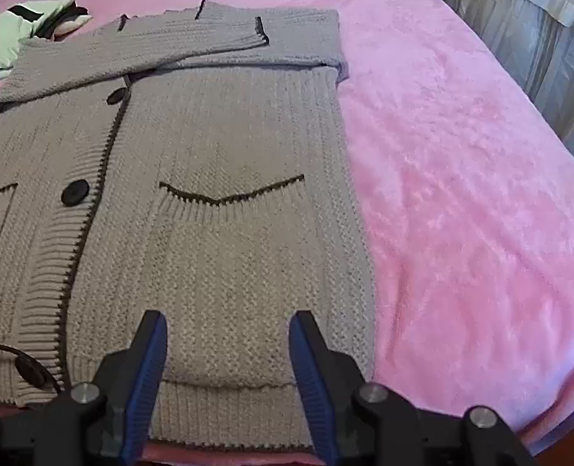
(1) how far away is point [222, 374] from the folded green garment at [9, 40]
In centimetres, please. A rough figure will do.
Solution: 76 centimetres
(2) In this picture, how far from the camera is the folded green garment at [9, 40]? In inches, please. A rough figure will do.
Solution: 21 inches
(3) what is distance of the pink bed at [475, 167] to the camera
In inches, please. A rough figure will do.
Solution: 13 inches
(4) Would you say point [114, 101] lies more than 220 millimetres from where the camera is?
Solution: yes
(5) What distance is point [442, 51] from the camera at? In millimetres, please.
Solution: 482 millimetres
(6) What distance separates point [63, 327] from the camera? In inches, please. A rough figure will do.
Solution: 9 inches
